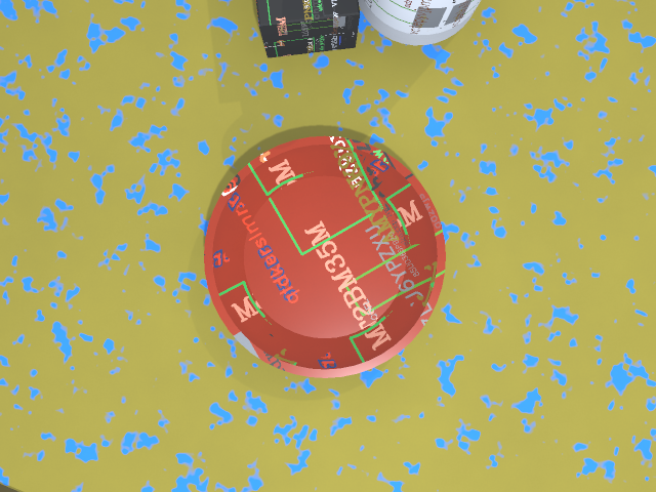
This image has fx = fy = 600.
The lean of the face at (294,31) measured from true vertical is 0°.
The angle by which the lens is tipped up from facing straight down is 2°.
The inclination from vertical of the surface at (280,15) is 89°.
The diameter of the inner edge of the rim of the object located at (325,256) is 11 cm.
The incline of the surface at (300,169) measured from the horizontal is 47°.
